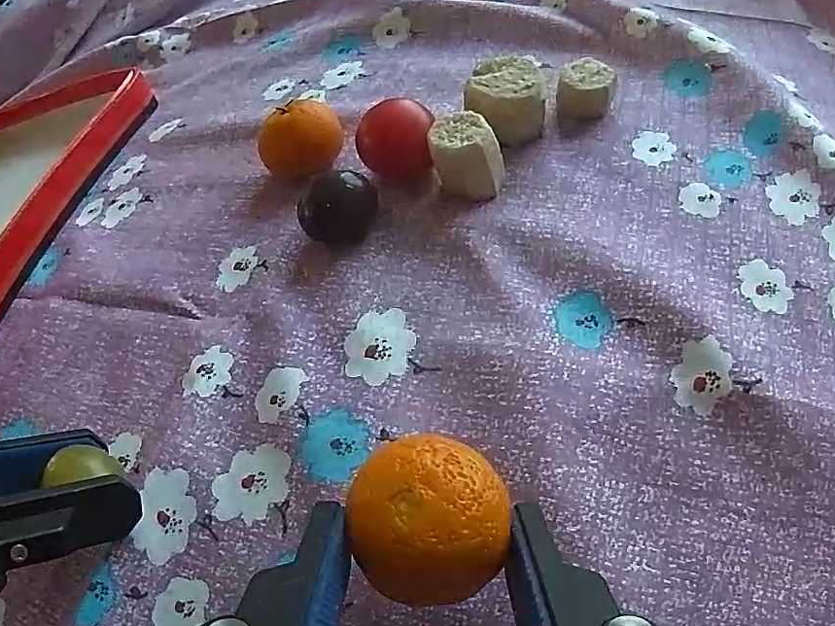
Suppose the green fruit located at (x=80, y=467) got nudged directly toward the orange located at (x=430, y=518). Would it move to the right or left in the image?
a) left
b) right
Answer:
b
From the camera's view, the orange located at (x=430, y=518) is not on which side of the green fruit located at (x=80, y=467): left or right?
a) left
b) right
Answer:
a
